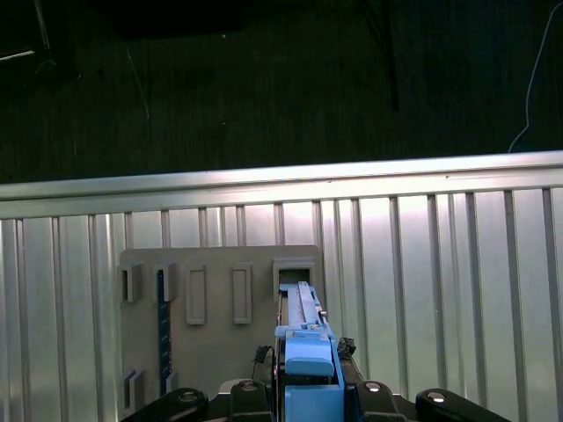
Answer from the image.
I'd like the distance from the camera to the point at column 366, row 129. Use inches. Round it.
46

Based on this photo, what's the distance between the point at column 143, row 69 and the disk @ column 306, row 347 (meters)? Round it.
1.29

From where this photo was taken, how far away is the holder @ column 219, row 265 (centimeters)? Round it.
35

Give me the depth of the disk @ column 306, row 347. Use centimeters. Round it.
13

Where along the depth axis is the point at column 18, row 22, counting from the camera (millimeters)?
1180

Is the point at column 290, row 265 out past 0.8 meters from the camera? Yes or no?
No

